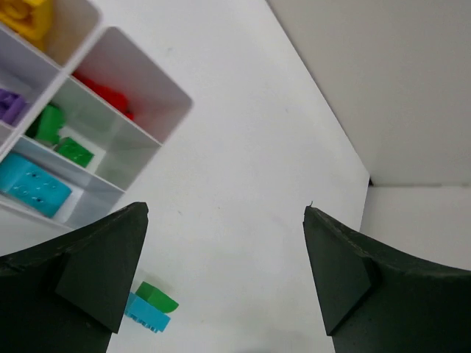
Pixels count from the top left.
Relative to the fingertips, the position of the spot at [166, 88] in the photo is higher.
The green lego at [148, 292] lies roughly 25.9 centimetres from the fingertips.
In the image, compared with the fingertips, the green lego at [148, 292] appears lower.
